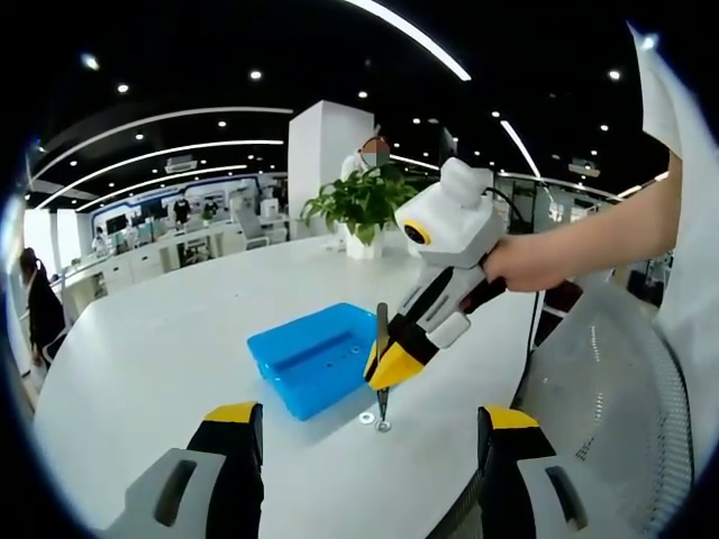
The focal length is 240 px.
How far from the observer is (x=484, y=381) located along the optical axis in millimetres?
270

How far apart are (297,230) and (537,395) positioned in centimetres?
319.9

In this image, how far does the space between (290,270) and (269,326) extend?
343 millimetres

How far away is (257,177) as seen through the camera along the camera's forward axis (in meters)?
4.234

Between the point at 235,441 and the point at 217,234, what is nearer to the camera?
the point at 235,441

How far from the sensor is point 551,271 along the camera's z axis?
0.169 meters

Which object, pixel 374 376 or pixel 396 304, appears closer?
pixel 374 376

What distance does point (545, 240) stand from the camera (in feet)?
0.541

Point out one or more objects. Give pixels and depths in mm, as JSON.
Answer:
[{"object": "tweezers", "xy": [382, 327], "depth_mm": 202}]

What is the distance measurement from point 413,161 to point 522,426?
16.452 feet

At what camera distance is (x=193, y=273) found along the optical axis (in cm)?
71.3

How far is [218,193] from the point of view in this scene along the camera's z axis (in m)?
3.905

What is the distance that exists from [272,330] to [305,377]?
74 mm

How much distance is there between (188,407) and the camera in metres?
0.203

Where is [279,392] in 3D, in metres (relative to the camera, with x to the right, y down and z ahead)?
(-0.102, 0.109, 0.227)

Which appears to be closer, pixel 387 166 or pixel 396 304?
pixel 396 304

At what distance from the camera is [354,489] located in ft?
0.489

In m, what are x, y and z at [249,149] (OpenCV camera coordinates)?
(-2.568, -2.966, 3.810)
